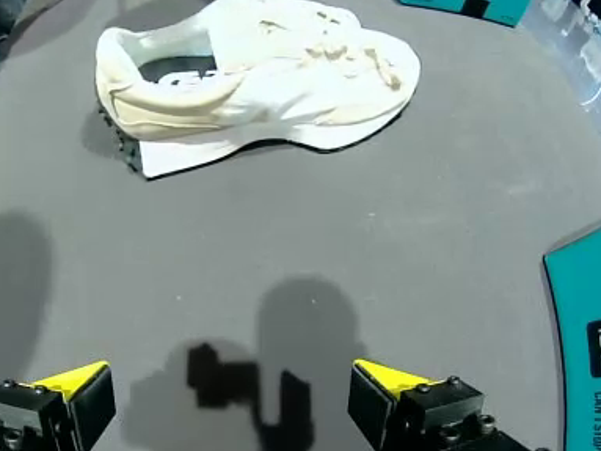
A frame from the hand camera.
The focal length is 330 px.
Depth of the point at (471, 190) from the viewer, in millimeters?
302 mm.
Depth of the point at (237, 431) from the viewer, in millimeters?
199 mm.
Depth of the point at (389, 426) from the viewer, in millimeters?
76 mm.
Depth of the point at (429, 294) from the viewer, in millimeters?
257 mm.
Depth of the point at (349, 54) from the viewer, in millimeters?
243 mm.
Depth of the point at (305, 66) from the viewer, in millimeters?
228 mm.
